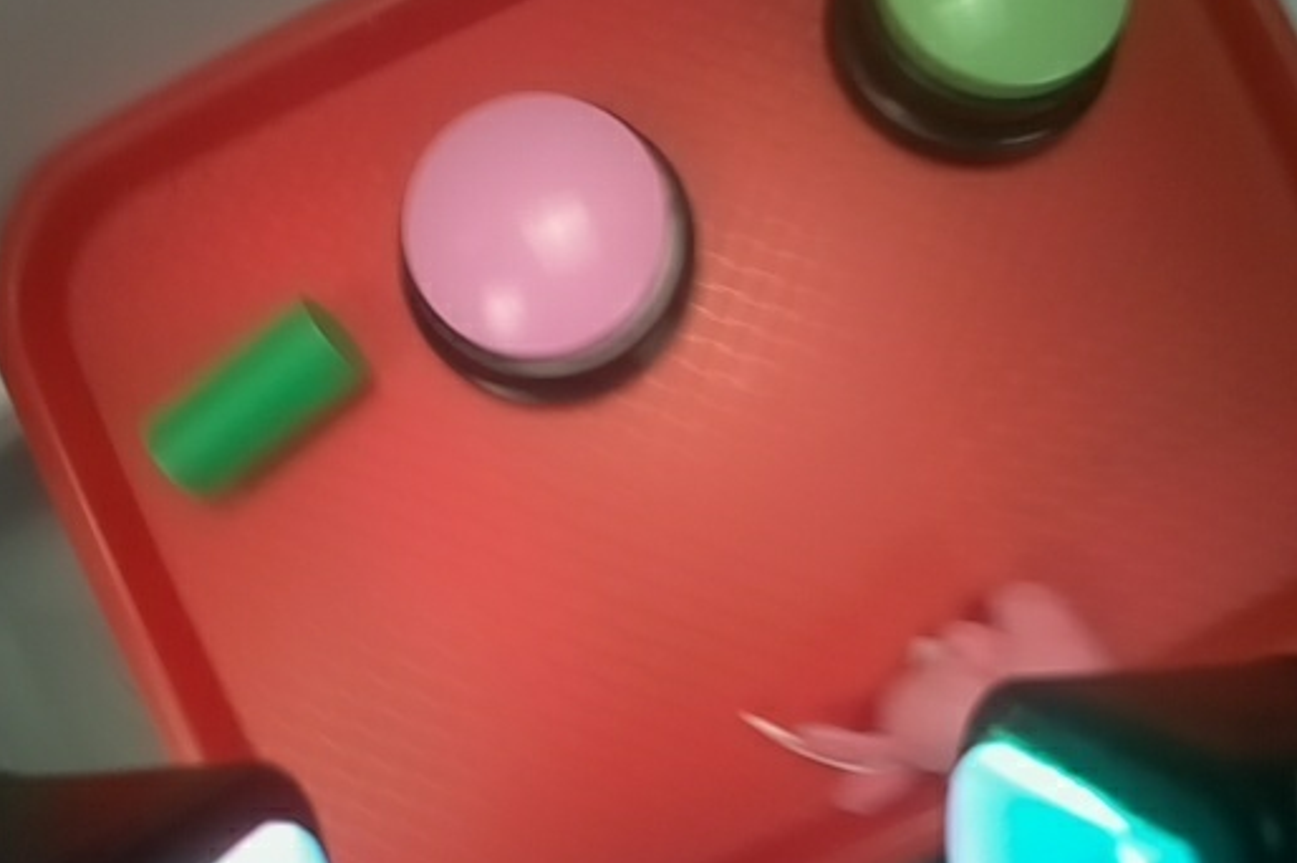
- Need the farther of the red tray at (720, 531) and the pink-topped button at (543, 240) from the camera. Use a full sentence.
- Of the two, the red tray at (720, 531) and the pink-topped button at (543, 240), the farther is the red tray.
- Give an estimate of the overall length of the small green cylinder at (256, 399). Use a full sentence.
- In real life, the small green cylinder at (256, 399) is about 67 mm long.
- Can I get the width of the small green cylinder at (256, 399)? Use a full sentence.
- Edge to edge, the small green cylinder at (256, 399) spans 31 mm.
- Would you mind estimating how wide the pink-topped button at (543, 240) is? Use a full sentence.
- From the image, the width of the pink-topped button at (543, 240) is estimated at 75 mm.
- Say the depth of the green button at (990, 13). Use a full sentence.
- The camera's distance to the green button at (990, 13) comes out to 214 mm.
